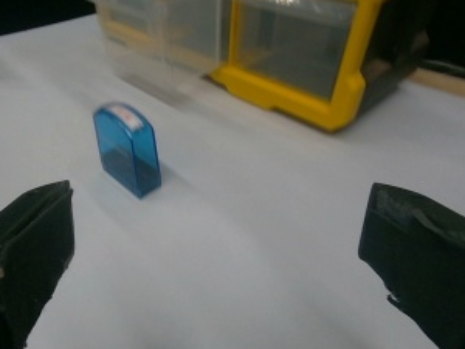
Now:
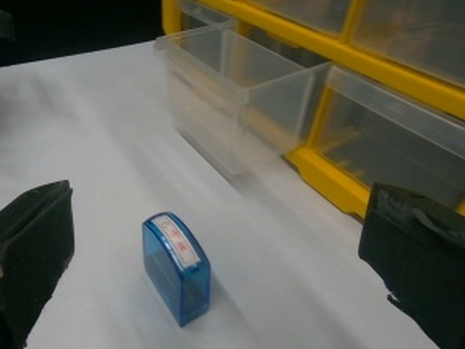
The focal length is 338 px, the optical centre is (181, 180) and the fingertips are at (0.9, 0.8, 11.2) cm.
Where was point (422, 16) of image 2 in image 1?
out of view
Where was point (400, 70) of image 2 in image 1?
out of view
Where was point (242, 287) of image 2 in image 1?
[188, 168]
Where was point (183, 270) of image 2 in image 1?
[131, 135]
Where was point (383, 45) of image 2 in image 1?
out of view
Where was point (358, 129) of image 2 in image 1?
[270, 48]
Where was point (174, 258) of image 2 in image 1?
[123, 127]
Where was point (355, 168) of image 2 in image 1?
[270, 72]
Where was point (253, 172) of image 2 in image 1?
[188, 95]
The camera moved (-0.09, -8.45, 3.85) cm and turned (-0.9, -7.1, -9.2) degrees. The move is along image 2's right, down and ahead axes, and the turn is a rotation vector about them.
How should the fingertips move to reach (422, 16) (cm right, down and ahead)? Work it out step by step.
Match in image 1: out of view, so can't triangulate
Estimated depth ≈ 19.6 cm
Right of the camera ≈ 14.2 cm
Down from the camera ≈ -9.7 cm
Offset = (right, down, depth) − fingertips = (14.2, -9.7, 19.6) − (0.9, 0.8, 11.2) = (13.3, -10.5, 8.4) cm
If I closed now, would that point be between the fingertips? no
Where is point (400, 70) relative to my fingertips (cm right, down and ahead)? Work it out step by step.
Match in image 1: out of view, so can't triangulate
Estimated depth ≈ 21.3 cm
Right of the camera ≈ 14.0 cm
Down from the camera ≈ -7.0 cm
Offset = (right, down, depth) − fingertips = (14.0, -7.0, 21.3) − (0.9, 0.8, 11.2) = (13.1, -7.8, 10.1) cm
If I closed now, would that point be between the fingertips? no
